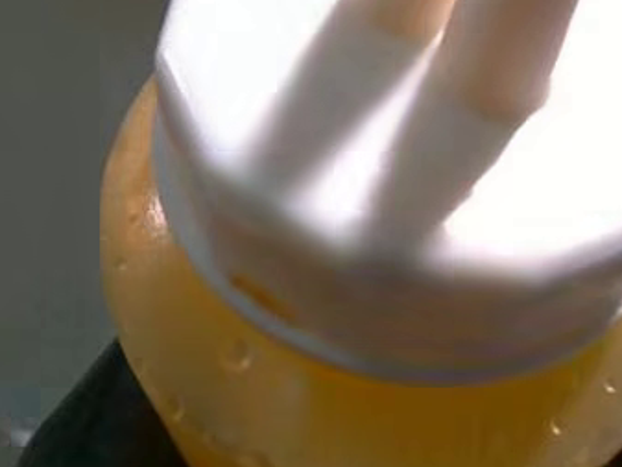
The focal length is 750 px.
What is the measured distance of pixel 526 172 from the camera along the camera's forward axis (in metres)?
0.05

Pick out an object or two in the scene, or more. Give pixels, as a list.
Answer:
- white cap (434,148)

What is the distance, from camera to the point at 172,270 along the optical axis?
58mm

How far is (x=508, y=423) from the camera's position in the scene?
0.188 ft

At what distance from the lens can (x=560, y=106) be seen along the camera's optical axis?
0.186 ft

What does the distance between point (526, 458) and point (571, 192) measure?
0.067ft

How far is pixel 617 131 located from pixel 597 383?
20 millimetres

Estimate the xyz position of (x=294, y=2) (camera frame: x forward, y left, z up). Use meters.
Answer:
(0.059, 0.001, 0.018)

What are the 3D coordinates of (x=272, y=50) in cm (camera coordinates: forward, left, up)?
(5.7, 0.3, 1.4)

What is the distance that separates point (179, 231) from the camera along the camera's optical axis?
5.8 centimetres

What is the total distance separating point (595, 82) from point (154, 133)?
35mm

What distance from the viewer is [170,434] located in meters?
0.06

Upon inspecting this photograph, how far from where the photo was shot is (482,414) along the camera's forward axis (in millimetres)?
57

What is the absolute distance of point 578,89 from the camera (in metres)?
0.06
